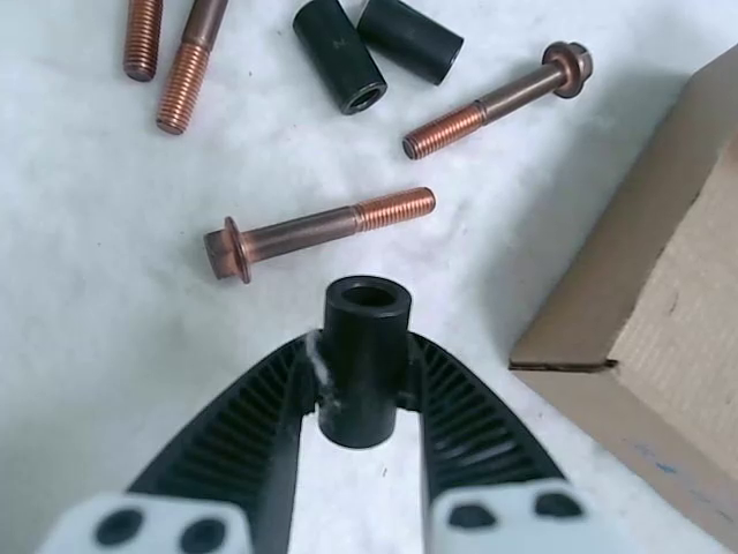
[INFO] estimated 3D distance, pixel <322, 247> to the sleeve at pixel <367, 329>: 0.067 m
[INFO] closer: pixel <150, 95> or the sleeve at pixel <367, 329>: the sleeve at pixel <367, 329>
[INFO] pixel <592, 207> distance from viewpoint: 0.198 m
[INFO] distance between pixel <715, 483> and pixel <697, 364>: 0.062 m
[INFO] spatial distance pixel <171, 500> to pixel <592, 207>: 0.174 m
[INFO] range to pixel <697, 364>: 0.193 m
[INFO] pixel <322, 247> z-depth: 0.172 m
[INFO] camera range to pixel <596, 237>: 0.189 m
